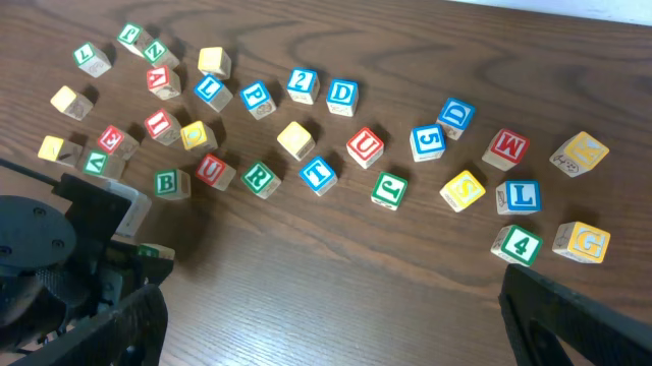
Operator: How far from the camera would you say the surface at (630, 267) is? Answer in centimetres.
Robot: 32.0 cm
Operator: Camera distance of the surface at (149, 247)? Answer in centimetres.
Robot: 37.4 cm
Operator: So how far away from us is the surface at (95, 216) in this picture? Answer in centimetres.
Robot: 27.6 cm
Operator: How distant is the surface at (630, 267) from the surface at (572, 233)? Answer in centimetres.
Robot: 7.5 cm
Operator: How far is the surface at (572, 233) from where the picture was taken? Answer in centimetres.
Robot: 30.9 cm
